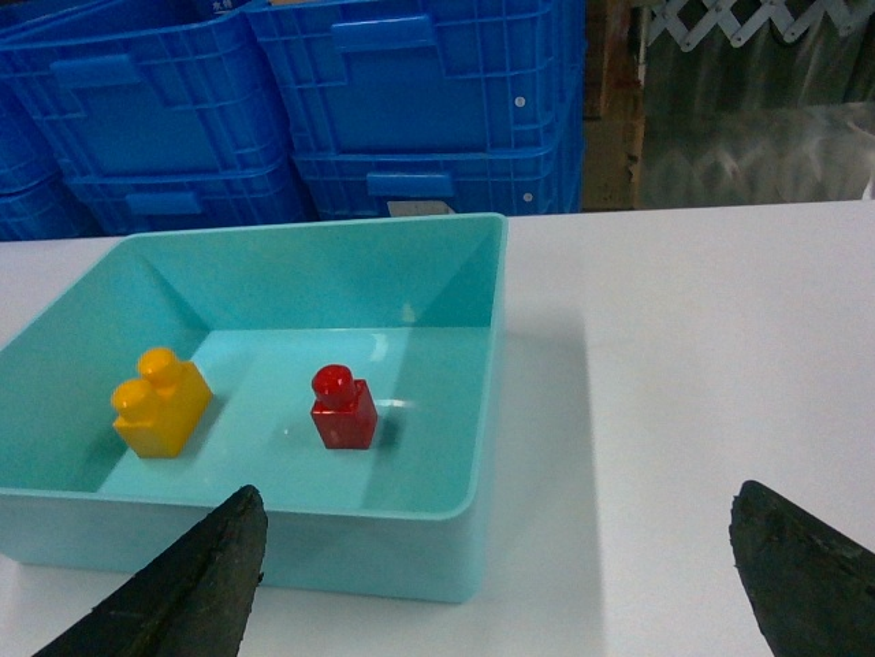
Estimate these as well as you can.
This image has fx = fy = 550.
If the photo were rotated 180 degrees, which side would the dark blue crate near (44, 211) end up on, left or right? right
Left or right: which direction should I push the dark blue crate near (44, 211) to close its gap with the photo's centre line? right
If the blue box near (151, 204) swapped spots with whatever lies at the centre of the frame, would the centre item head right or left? left
